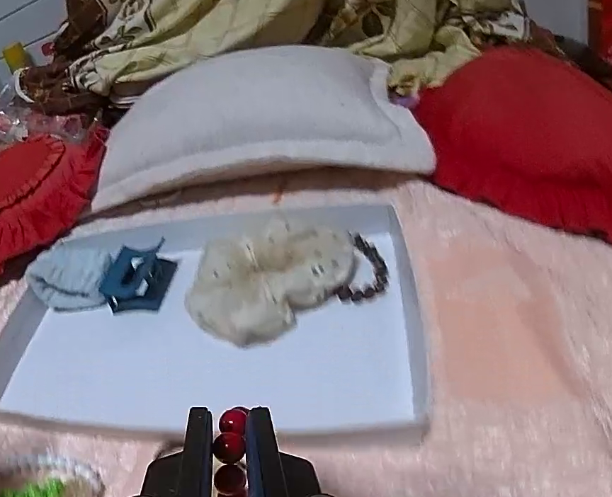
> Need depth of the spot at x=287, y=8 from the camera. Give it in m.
0.758m
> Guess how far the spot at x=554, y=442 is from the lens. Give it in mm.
217mm
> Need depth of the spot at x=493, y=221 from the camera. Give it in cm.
38.4cm
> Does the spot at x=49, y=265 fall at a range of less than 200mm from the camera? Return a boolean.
false
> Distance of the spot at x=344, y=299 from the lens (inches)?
12.9in
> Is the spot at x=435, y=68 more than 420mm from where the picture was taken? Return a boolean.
true
